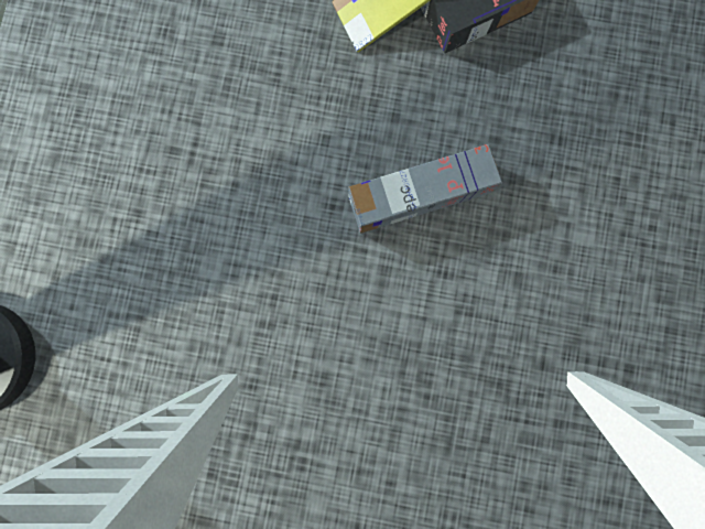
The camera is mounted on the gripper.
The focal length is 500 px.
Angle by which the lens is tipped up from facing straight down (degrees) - 6 degrees
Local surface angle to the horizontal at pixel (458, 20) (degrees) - 0 degrees
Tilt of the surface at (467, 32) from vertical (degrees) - 1 degree
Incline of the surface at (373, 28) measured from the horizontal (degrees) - 25 degrees
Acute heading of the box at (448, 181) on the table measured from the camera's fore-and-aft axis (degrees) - 77 degrees
